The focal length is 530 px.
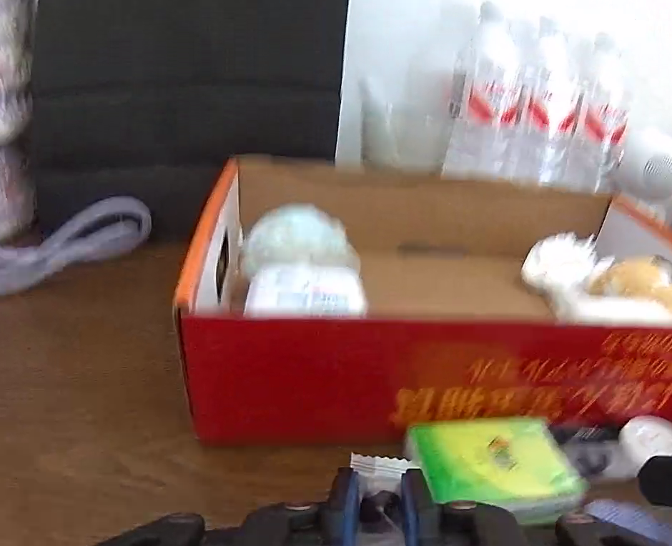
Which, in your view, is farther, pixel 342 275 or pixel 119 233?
pixel 119 233

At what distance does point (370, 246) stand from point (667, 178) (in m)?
0.34

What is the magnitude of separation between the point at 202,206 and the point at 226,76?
106 millimetres

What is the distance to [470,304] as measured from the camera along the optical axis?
1.196 feet

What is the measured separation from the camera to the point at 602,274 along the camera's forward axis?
34.2cm

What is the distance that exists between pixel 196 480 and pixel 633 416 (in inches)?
8.67

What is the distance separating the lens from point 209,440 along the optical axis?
0.22 m

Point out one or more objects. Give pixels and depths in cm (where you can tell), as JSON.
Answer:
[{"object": "small clear candy wrapper", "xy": [377, 479]}, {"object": "wooden table", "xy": [26, 386], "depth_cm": 25.2}]

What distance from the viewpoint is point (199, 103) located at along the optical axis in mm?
393

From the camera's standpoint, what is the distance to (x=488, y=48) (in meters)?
0.45

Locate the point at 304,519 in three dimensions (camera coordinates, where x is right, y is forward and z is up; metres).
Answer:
(-0.007, 0.094, -0.047)

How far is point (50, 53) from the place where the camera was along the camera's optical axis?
0.36m

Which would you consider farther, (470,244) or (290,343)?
(470,244)

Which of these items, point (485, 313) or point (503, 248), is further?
point (503, 248)

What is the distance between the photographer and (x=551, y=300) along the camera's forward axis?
37.4cm

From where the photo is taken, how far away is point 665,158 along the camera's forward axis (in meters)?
0.48

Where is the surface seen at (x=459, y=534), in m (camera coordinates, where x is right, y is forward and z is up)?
(0.023, 0.090, -0.049)

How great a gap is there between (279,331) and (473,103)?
0.35 m
